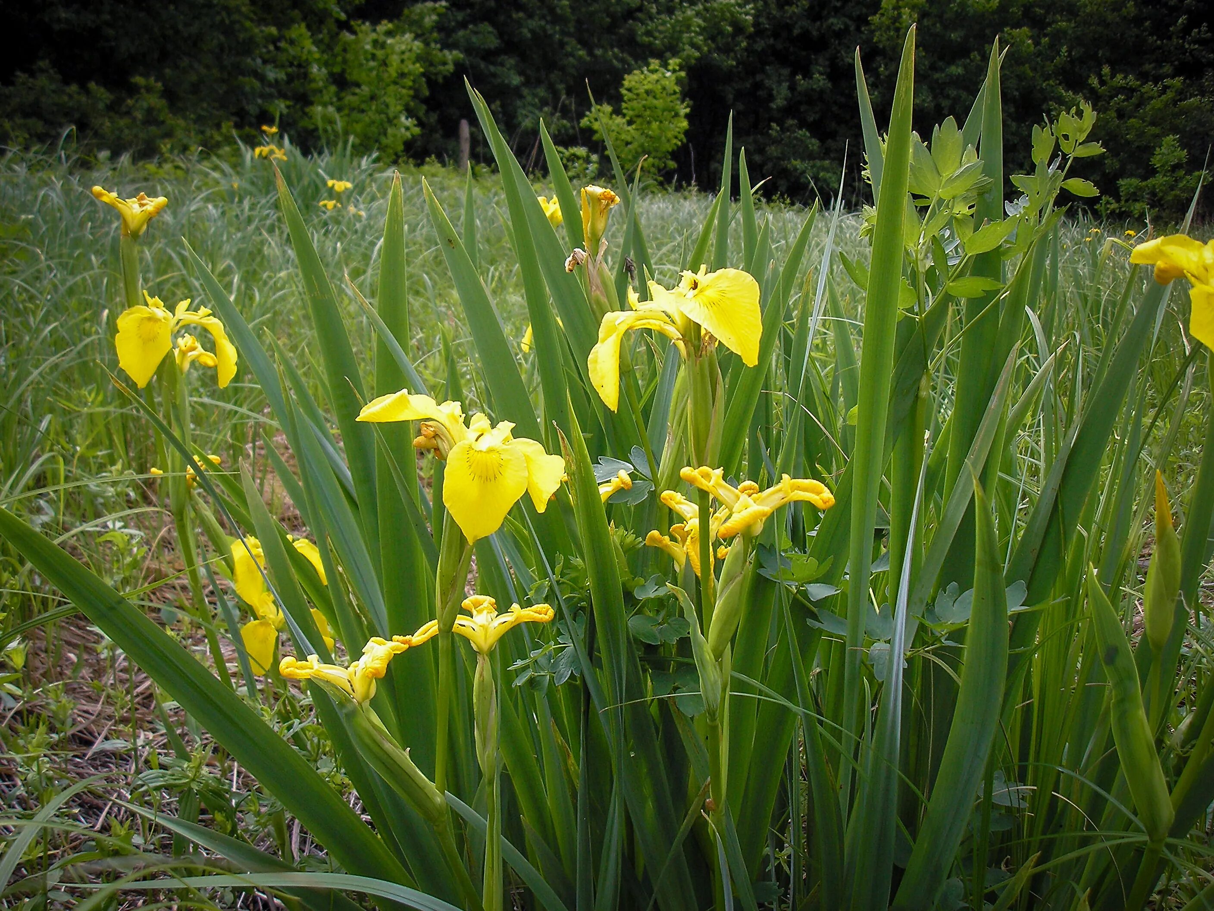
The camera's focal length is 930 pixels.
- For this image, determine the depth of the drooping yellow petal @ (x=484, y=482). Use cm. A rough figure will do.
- 28 centimetres
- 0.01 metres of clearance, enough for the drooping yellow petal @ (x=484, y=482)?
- No
